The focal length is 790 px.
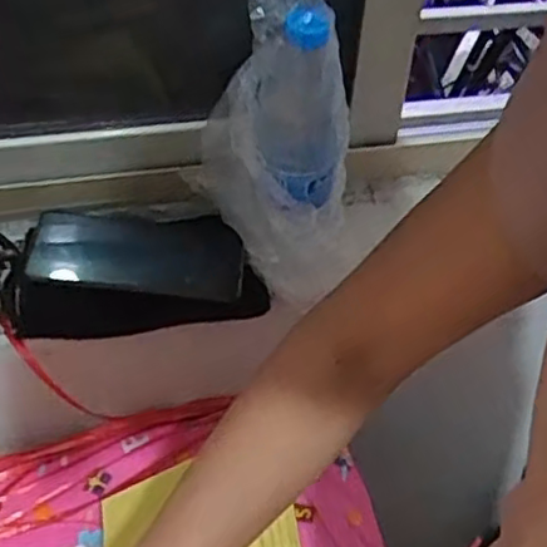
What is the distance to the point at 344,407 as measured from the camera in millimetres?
419

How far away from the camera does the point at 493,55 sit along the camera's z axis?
2.010 meters

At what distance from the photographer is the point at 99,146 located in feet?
2.097

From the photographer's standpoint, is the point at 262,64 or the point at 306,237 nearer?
the point at 262,64

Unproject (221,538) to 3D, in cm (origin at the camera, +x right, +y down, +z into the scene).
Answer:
(-2.6, 13.4, 40.4)

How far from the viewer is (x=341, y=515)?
2.136ft

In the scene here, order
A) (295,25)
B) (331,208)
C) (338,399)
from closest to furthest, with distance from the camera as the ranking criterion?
(338,399) → (295,25) → (331,208)

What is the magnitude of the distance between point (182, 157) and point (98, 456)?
265 mm

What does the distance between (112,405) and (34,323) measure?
0.103 metres

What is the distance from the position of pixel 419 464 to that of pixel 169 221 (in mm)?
430

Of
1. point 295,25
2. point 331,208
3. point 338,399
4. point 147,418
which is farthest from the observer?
point 147,418

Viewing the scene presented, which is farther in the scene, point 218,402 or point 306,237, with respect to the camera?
point 218,402

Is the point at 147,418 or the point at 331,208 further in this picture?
the point at 147,418

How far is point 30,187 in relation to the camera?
64.5 centimetres

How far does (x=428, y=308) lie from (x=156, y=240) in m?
0.363

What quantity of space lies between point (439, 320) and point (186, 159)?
12.93 inches

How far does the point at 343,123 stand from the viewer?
1.933 ft

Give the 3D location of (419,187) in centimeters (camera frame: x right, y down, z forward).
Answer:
(13.8, -8.1, 73.4)

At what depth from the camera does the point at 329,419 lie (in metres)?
0.418

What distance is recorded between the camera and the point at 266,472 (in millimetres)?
409

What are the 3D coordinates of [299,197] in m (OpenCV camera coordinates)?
(0.020, -0.059, 0.609)

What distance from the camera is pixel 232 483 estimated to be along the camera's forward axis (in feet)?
1.318

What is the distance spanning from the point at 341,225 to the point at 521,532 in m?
0.329
